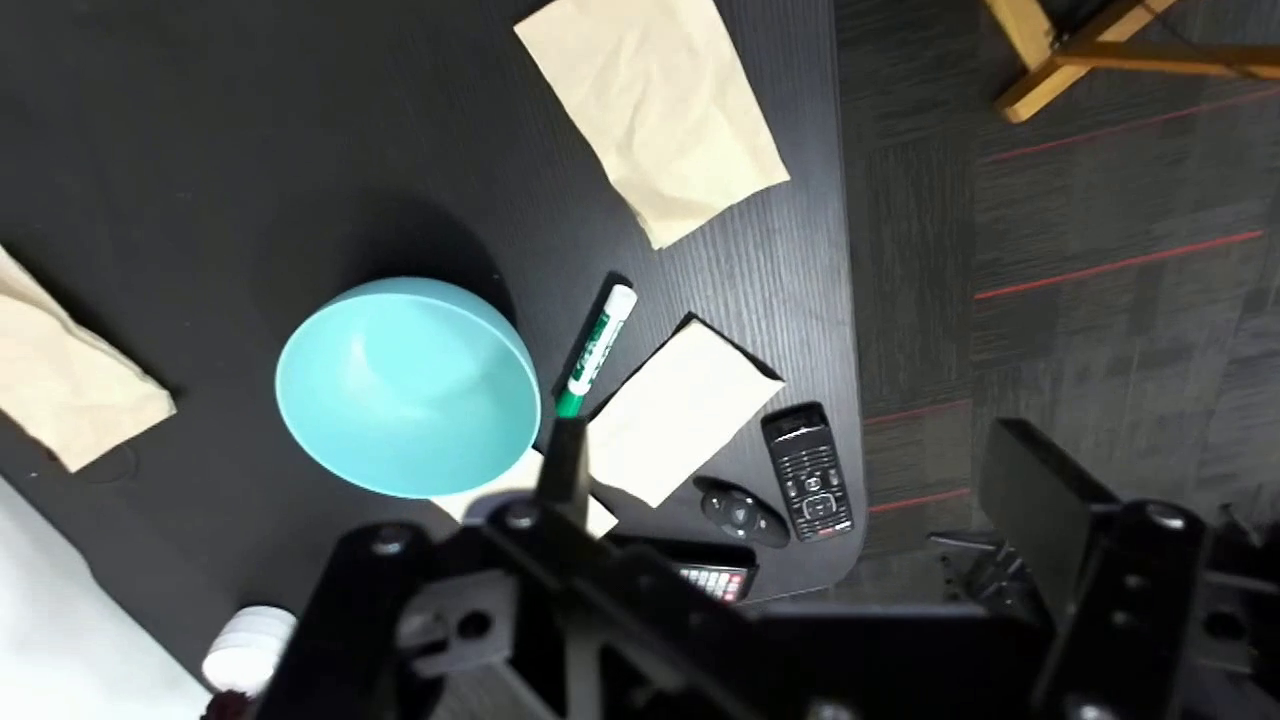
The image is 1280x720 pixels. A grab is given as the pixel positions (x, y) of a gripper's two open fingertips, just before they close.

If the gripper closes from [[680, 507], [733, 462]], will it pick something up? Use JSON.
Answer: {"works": false, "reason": "slips"}

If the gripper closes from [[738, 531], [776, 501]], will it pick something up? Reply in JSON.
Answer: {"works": true}

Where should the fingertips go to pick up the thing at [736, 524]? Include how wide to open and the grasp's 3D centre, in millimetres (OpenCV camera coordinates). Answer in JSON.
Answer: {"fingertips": [[709, 527], [766, 482]], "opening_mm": 72, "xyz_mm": [82, 127, 655]}

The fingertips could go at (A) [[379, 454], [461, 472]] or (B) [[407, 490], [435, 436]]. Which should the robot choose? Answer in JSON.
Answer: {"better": "B", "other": "too_narrow"}

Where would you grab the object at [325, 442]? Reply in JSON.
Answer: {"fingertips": [[436, 310], [455, 259]]}

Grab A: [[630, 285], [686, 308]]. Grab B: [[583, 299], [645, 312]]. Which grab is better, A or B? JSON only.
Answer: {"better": "B", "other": "finger_hits_object"}

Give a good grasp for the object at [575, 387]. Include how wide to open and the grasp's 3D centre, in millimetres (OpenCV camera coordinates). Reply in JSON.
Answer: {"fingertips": [[582, 313], [614, 356]], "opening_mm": 45, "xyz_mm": [-35, -20, 542]}

